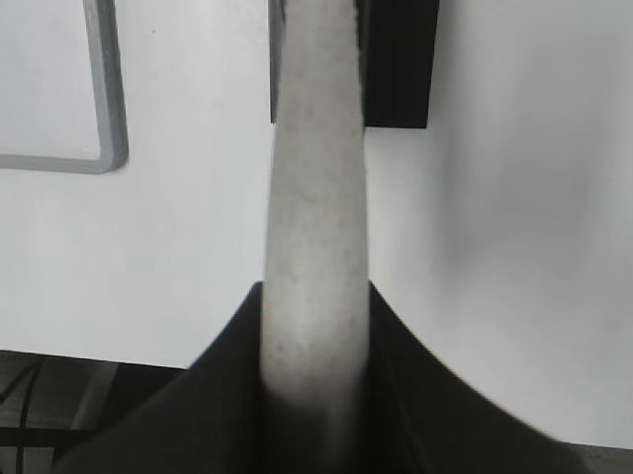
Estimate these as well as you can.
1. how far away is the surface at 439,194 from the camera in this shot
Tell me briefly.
I'd estimate 25.5 cm.
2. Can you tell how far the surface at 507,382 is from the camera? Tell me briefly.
Its depth is about 28.9 cm.
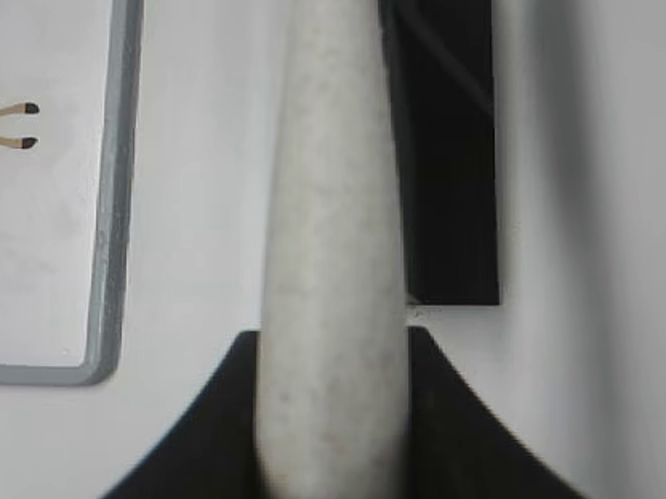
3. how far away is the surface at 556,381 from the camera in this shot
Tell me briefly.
I'd estimate 30.4 cm.
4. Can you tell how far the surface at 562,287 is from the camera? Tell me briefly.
Its depth is about 30.9 cm.
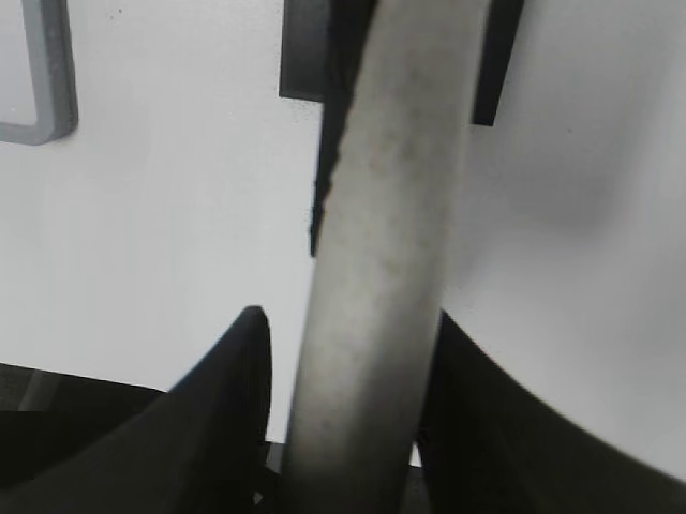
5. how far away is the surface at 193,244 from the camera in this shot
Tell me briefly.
I'd estimate 23.0 cm.
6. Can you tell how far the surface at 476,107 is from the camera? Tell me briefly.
Its depth is about 18.9 cm.
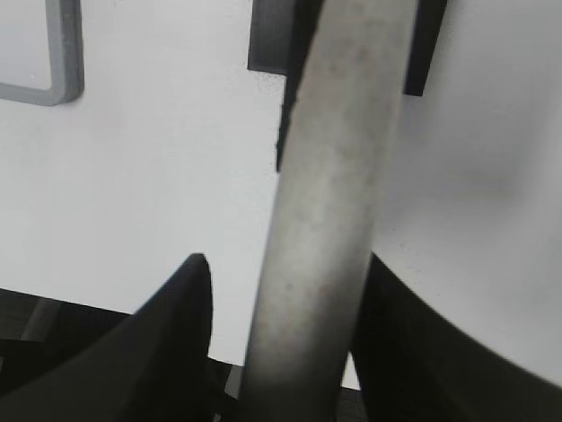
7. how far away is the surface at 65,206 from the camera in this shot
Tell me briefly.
I'd estimate 24.7 cm.
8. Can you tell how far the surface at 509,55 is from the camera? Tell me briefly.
Its depth is about 18.4 cm.
